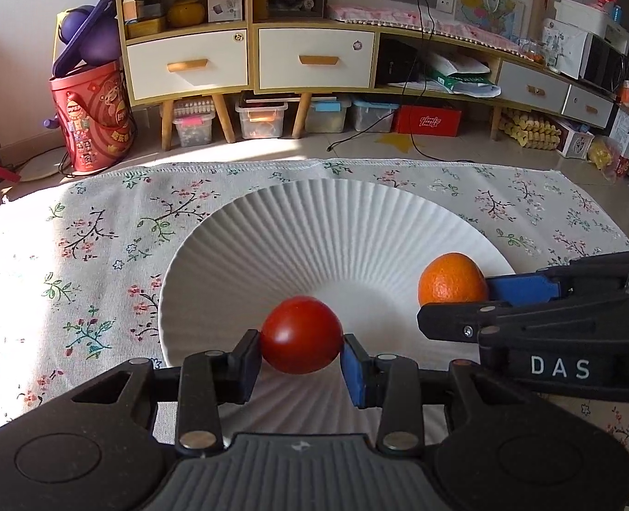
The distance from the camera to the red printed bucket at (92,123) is 34 inches.
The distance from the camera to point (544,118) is 51 inches.
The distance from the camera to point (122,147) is 39 inches.
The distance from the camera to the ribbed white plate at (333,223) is 10 inches.
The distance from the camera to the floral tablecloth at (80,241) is 9 inches.
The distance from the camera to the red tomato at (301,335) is 5 inches.
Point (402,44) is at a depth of 40 inches.
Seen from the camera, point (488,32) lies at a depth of 42 inches.
